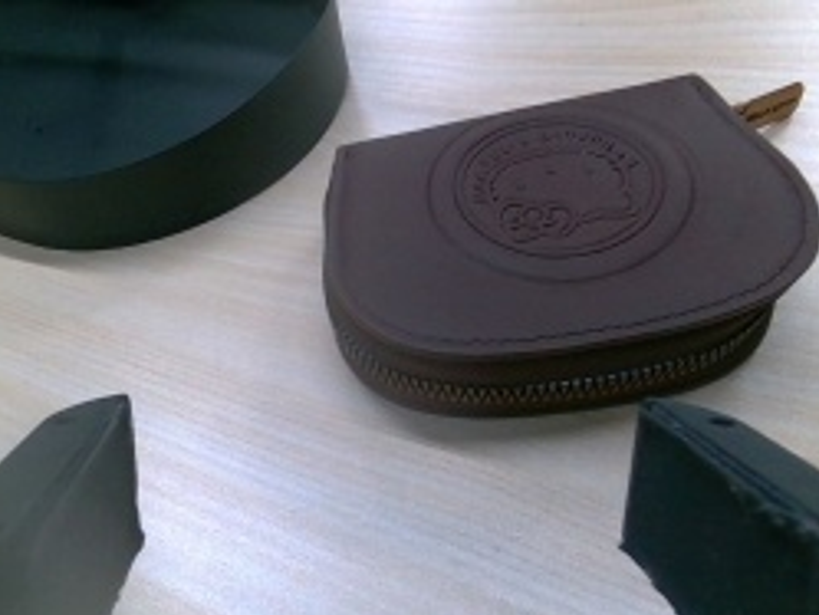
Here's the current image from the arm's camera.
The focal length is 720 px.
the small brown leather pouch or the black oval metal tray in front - the small brown leather pouch
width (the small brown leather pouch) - 10.7 cm
